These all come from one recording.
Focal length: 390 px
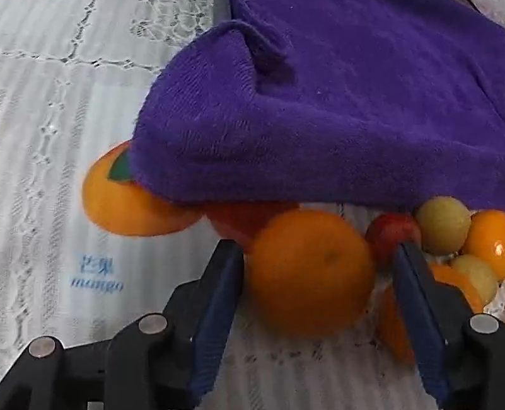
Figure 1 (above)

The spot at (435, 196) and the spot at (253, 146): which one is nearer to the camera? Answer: spot at (253, 146)
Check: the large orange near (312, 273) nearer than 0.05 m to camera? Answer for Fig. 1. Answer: No
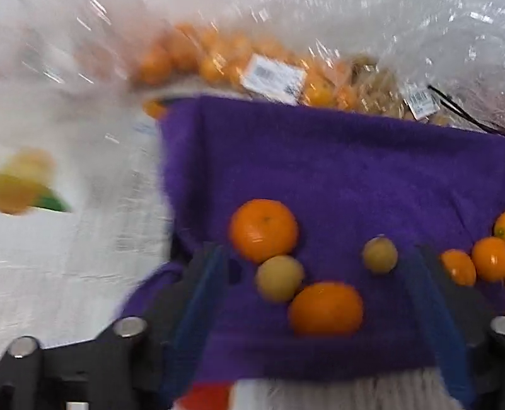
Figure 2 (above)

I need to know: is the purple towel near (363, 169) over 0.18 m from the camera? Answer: Yes
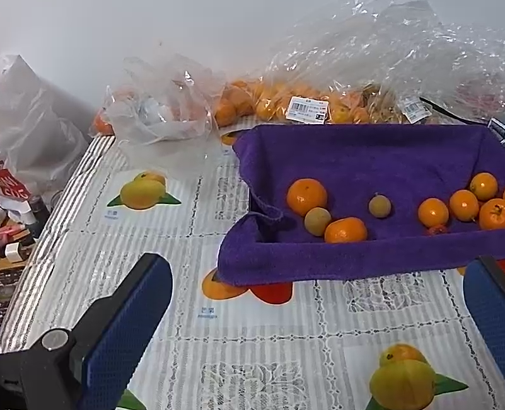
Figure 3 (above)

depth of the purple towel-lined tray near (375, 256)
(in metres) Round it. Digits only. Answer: 0.33
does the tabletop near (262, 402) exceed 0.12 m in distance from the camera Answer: Yes
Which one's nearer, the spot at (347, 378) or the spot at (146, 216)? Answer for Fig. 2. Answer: spot at (347, 378)
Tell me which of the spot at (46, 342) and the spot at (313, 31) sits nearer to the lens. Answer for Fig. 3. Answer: spot at (46, 342)
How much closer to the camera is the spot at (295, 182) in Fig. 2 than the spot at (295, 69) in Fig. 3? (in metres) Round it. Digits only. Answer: 0.26
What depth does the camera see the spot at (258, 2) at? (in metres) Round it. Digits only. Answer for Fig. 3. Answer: 0.54
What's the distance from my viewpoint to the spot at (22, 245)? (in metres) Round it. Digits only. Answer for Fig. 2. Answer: 0.23
